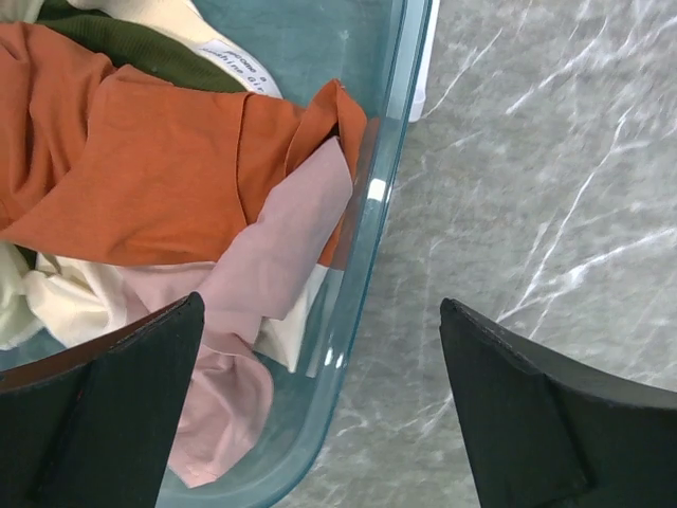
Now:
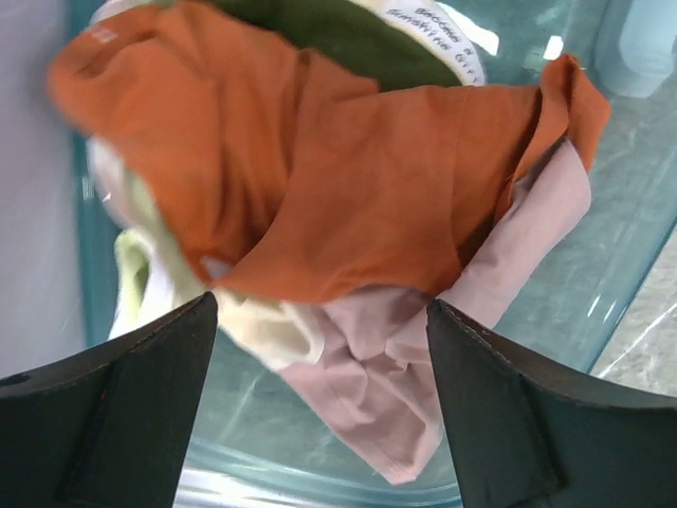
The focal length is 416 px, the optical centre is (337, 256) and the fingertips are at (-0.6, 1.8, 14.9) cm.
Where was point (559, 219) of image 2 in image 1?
[321, 188]
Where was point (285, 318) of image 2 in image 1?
[98, 301]
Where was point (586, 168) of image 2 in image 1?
[346, 157]
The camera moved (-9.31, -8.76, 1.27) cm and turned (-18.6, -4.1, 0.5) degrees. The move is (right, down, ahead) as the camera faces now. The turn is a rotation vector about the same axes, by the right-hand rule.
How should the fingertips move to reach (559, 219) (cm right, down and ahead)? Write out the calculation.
Match in image 1: (321, 188)
Lens distortion: small
With the camera's turn undone = (321, 188) rotated by (18.6, 4.1, -0.5) degrees = (350, 36)
Disparity in x = 350 - 559 = -209 px
Pixels from centre = 350 - 337 = 13 px
Depth = (focal length * move right - pixels from centre * move ahead) / disparity = (416 * (-9.31) - 13 * 1.27) / (-209) = (-3872.96 - 16.51) / (-209) = -3889.47 / (-209) = 18.6 cm
Right of the camera = (x - centre x) * depth / focal length = (559 - 337) * 18.6 / 416 = 9.9 cm
Down from the camera = (y - centre y) * depth / focal length = (219 - 256) * 18.6 / 416 = -1.7 cm
Offset = (right, down, depth) - fingertips = (9.9, -1.7, 18.6) - (-0.6, 1.8, 14.9) = (10.5, -3.5, 3.7) cm
Would closing now pinch that exact spot? no
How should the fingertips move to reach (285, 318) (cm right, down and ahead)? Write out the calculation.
Match in image 1: (98, 301)
Lens distortion: small
With the camera's turn undone = (98, 301) rotated by (18.6, 4.1, -0.5) degrees = (132, 167)
Disparity in x = 132 - 285 = -153 px
Pixels from centre = 132 - 337 = -205 px
Depth = (focal length * move right - pixels from centre * move ahead) / disparity = (416 * (-9.31) - (-205) * 1.27) / (-153) = (-3872.96 - (-260.35)) / (-153) = -3612.61 / (-153) = 23.6 cm
Right of the camera = (x - centre x) * depth / focal length = (285 - 337) * 23.6 / 416 = -3.0 cm
Down from the camera = (y - centre y) * depth / focal length = (318 - 256) * 23.6 / 416 = 3.5 cm
Offset = (right, down, depth) - fingertips = (-3.0, 3.5, 23.6) - (-0.6, 1.8, 14.9) = (-2.4, 1.7, 8.7) cm
Would closing now pinch that exact spot? no
